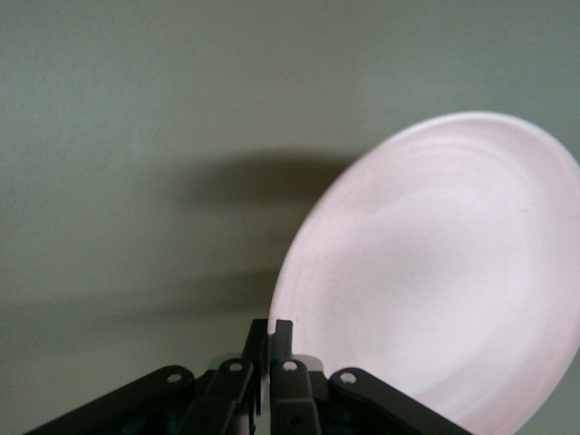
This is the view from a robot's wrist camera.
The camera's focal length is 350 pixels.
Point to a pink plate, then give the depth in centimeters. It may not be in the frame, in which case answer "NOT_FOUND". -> [436, 271], 19.0 cm
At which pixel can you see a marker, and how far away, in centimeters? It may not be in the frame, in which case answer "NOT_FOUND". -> NOT_FOUND
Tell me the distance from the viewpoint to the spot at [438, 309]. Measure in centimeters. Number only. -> 19.6
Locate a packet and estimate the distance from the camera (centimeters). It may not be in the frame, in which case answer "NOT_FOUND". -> NOT_FOUND
